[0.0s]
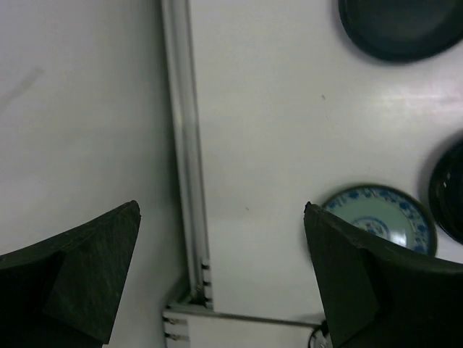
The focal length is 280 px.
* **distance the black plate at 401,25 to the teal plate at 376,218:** 225 mm.
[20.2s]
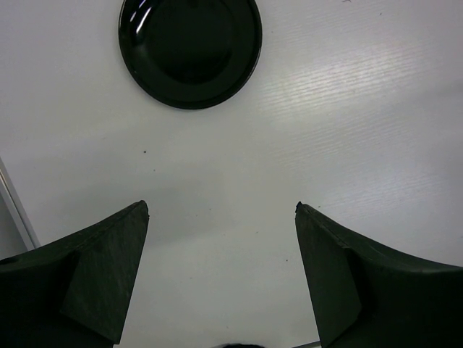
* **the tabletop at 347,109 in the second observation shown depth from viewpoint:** 330 mm.
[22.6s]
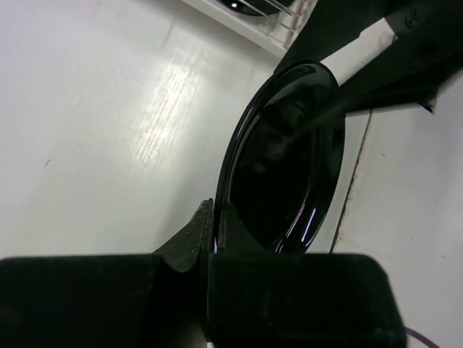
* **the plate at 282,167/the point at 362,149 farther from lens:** The point at 362,149.
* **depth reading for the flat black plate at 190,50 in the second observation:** 308 mm.
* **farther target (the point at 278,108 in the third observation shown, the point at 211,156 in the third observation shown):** The point at 211,156 in the third observation shown.
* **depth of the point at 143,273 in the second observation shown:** 367 mm.
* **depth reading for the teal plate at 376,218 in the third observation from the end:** 357 mm.
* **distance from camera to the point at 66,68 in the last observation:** 348 mm.
